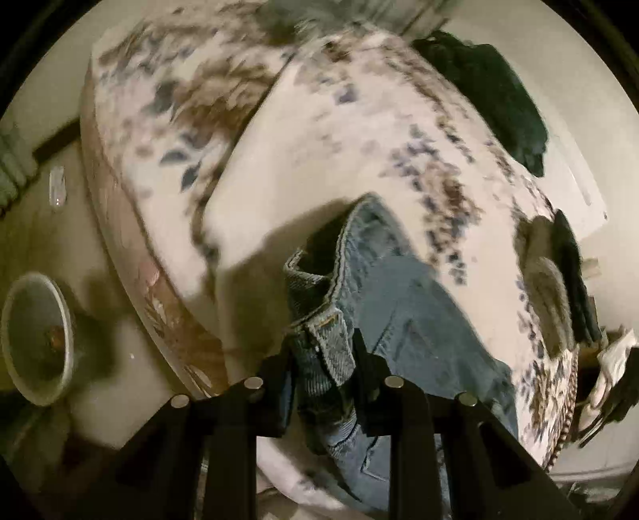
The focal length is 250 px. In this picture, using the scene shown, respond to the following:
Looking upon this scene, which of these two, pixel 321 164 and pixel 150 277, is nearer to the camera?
pixel 150 277

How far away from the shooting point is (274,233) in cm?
19.4

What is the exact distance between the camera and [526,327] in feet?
1.131

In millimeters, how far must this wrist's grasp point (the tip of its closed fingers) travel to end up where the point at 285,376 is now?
51

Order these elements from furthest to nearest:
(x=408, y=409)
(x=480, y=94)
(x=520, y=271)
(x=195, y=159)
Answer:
1. (x=480, y=94)
2. (x=520, y=271)
3. (x=195, y=159)
4. (x=408, y=409)

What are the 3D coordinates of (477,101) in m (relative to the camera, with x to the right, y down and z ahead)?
(0.700, -0.755, 0.719)

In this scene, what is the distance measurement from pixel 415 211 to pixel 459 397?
247 mm

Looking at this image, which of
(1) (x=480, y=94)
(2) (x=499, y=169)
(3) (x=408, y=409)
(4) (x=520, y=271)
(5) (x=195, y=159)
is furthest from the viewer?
(1) (x=480, y=94)

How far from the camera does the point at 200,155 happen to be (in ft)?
0.656

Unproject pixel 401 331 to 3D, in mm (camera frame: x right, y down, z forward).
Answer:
(73, 55, 208)

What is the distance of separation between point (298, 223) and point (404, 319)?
0.419 ft

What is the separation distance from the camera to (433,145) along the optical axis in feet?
1.207

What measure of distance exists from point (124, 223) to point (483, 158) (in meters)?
0.771

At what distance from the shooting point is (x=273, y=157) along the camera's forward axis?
211mm

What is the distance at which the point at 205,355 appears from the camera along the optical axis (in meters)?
0.167

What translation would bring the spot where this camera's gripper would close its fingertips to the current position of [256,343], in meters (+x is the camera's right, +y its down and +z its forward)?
(-0.047, 0.018, 0.040)

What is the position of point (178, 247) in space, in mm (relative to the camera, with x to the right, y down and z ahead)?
(-112, -18, 168)

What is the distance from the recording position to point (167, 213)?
0.172 meters

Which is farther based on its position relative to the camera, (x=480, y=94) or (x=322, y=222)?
(x=480, y=94)

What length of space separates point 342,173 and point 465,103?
95.8 centimetres

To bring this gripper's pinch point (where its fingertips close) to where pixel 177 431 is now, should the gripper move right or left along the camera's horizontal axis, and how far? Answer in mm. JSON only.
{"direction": "left", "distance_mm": 41}

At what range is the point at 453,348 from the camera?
0.746 ft

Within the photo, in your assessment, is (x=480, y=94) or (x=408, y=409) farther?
(x=480, y=94)

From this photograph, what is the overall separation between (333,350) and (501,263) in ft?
1.368

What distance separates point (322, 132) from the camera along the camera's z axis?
0.246 m

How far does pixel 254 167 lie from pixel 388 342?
0.197 meters

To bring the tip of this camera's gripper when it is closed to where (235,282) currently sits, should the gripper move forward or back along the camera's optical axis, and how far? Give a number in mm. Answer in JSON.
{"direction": "forward", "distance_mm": 44}
